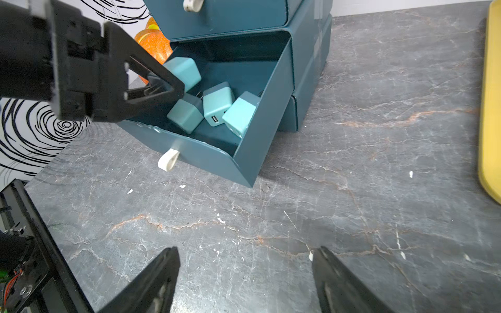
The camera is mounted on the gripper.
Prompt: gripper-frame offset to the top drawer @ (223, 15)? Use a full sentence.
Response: Using the gripper's own axes, the move from the fingertips to the top drawer @ (223, 15) is 2.6 cm to the left, 13.0 cm up and 17.0 cm forward.

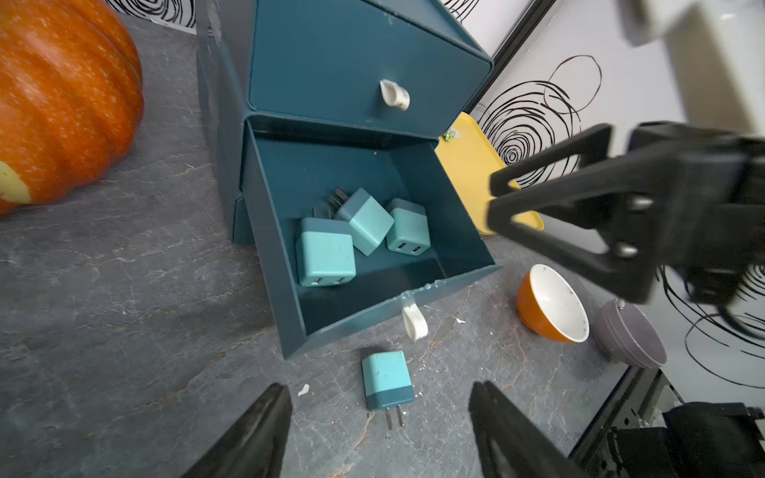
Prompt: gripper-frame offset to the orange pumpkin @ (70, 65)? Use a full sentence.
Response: Using the gripper's own axes, the move from the fingertips to the orange pumpkin @ (70, 65) is 20.2 cm to the left, 10.6 cm up and 14.2 cm forward.

